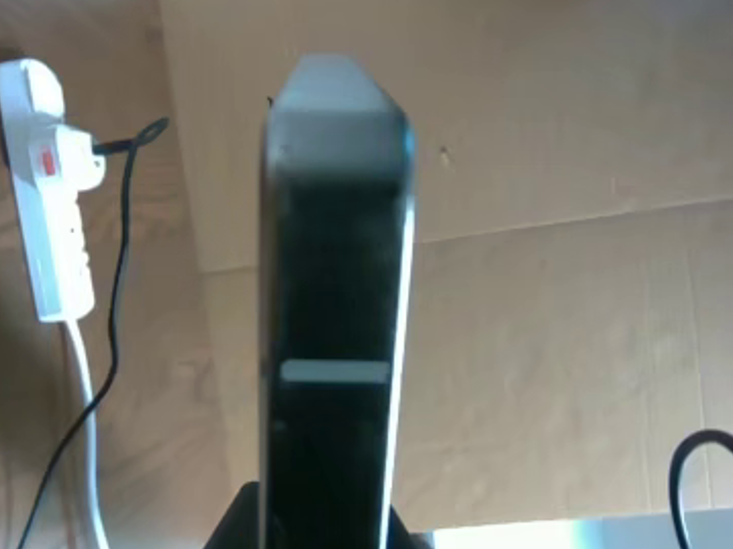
The distance from the camera to the point at 654,82 is 894 mm.
The range from the camera to the point at 143,511 is 661 mm.
Measured point to point, the point at 493,60 and the point at 143,511 are 708 mm apart.
A string stretched from the point at 197,435 to the point at 640,435 would measure 597 mm.
